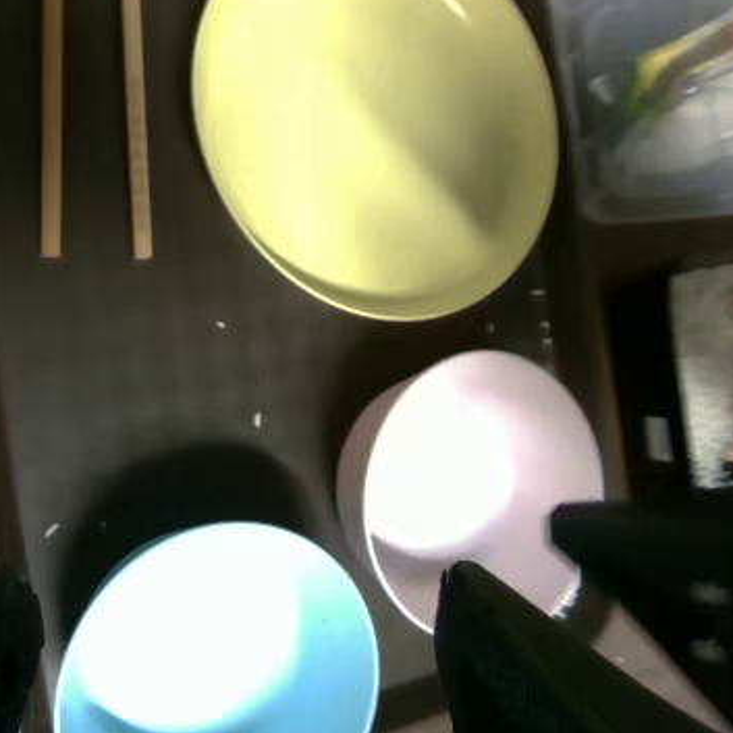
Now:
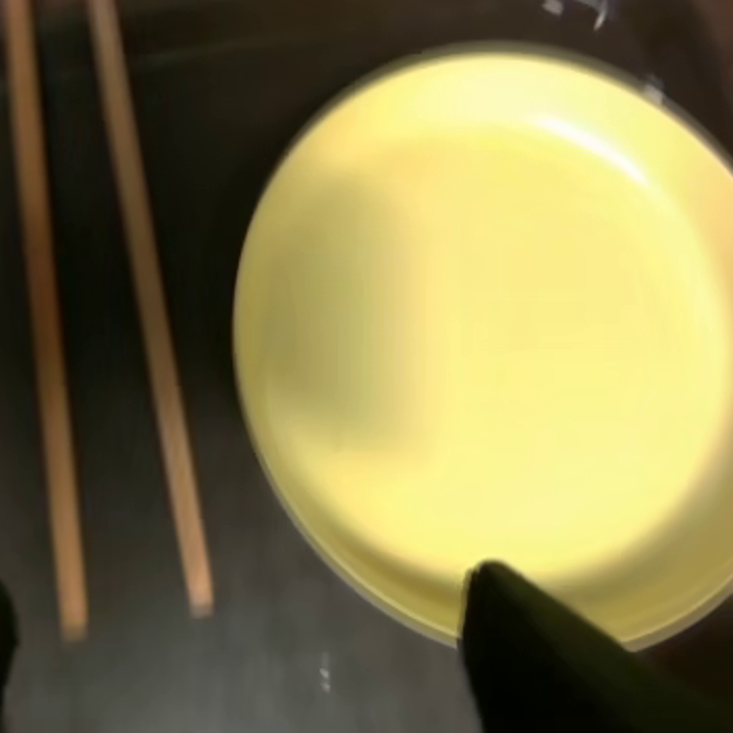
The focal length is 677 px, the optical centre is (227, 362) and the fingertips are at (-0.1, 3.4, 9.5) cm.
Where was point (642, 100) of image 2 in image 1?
out of view
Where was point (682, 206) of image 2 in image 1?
[491, 44]
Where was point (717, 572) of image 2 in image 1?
[473, 292]
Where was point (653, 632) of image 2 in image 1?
[430, 318]
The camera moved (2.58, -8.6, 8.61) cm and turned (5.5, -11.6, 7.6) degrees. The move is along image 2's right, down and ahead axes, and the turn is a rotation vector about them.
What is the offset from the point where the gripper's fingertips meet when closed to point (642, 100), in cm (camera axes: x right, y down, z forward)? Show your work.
In image 1: out of view, so can't triangulate
Estimated depth ~ 22.4 cm
Right of the camera ~ 13.9 cm
Down from the camera ~ -8.8 cm
Offset = (right, down, depth) - fingertips = (13.9, -8.8, 22.4) - (-0.1, 3.4, 9.5) = (14.0, -12.2, 12.9) cm
Would the fingertips close on that exact spot? no
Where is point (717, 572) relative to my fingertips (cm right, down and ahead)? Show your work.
In image 1: (473, 292)
Lens distortion: small
Corrected for the turn = (473, 292) rotated by (-5.5, 11.6, -7.6) degrees = (631, 309)
Shift in y = 309 - 572 = -263 px
Pixels from centre = 309 - 362 = -53 px
Depth = (focal length * move down - pixels from centre * move ahead) / shift = (677 * (-8.6) - (-53) * 8.61) / (-263) = (-5822.2 - (-456.33)) / (-263) = -5365.87 / (-263) = 20.4 cm
Right of the camera ~ 15.0 cm
Down from the camera ~ 6.4 cm
Offset = (right, down, depth) - fingertips = (15.0, 6.4, 20.4) - (-0.1, 3.4, 9.5) = (15.1, 3.0, 10.9) cm
Would the fingertips close on that exact spot? no
